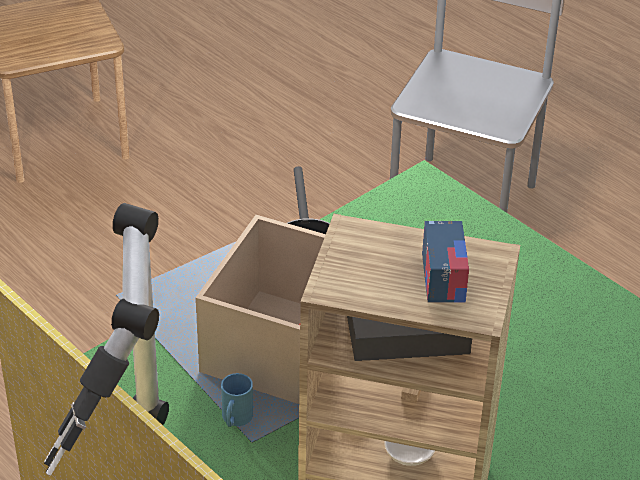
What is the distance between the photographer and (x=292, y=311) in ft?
11.162

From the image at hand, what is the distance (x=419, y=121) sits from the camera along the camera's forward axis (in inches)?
186.30

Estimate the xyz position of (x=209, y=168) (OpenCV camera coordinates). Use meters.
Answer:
(-0.390, -0.253, 5.265)

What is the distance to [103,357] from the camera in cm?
254.2

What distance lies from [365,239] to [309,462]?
473mm

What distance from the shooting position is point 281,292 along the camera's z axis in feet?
11.238

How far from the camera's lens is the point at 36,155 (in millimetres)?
5305

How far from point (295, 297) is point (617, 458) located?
0.815m

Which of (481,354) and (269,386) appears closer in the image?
(481,354)

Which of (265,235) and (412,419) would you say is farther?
(265,235)

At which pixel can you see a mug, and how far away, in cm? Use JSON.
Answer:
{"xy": [237, 399], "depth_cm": 308.2}

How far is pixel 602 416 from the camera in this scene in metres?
3.178

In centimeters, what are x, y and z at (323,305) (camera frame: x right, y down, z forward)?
(0.6, 11.2, 254.2)

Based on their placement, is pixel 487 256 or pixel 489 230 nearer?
pixel 487 256

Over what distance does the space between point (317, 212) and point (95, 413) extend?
230.6 centimetres

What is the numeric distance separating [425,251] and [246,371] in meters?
0.740

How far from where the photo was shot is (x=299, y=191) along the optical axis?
140.43 inches

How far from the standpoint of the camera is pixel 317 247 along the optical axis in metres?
3.293
